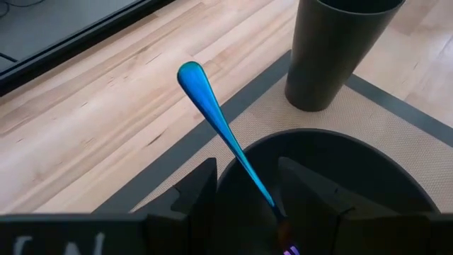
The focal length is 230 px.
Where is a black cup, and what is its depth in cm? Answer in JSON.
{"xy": [340, 25], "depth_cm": 17.1}
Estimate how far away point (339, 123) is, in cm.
26.9
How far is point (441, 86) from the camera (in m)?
0.29
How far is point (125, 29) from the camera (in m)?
0.36
